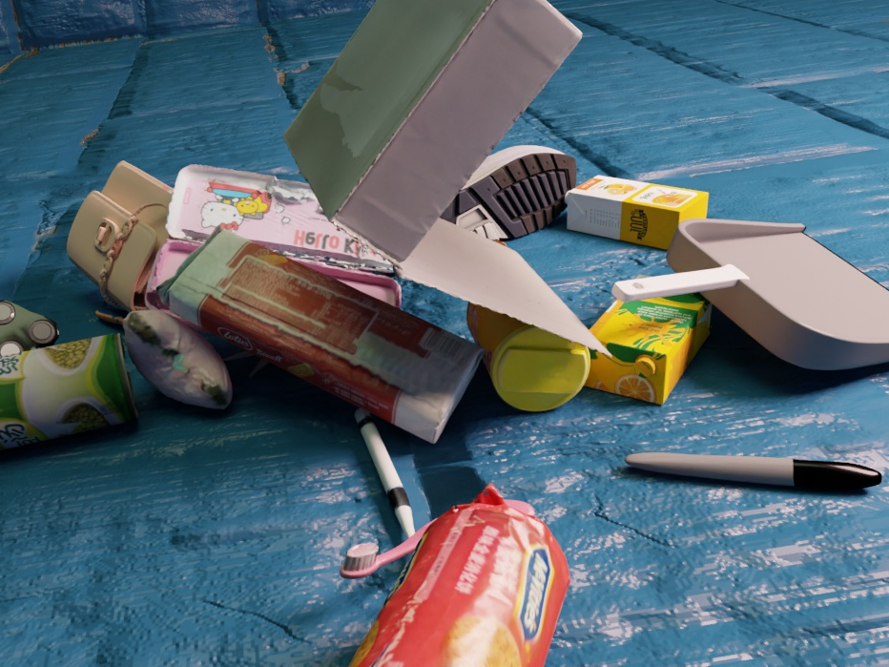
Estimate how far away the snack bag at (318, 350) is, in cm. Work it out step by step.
Edge pixels: (186, 259), (461, 398)
Physical size: about 22.0 cm
Apparent size = sqrt((461 - 186)^2 + (398 - 259)^2) = 308 px
Focal length: about 880 px
Depth = focal length * physical size / apparent size = 880 * 22.0 / 308 = 62.9 cm
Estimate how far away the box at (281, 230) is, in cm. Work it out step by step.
Edge pixels: (145, 290), (401, 288)
Physical size: about 20.9 cm
Apparent size = sqrt((401 - 145)^2 + (290 - 288)^2) = 256 px
Depth = focal length * physical size / apparent size = 880 * 20.9 / 256 = 71.8 cm
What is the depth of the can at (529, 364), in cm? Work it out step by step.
Edge pixels: (466, 322), (590, 370)
Physical size: about 9.6 cm
Apparent size = sqrt((590 - 466)^2 + (370 - 322)^2) = 133 px
Depth = focal length * physical size / apparent size = 880 * 9.6 / 133 = 63.5 cm
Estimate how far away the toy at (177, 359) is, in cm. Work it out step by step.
Edge pixels: (126, 315), (228, 406)
Physical size: about 10.3 cm
Apparent size = sqrt((228 - 126)^2 + (406 - 315)^2) = 137 px
Depth = focal length * physical size / apparent size = 880 * 10.3 / 137 = 66.2 cm
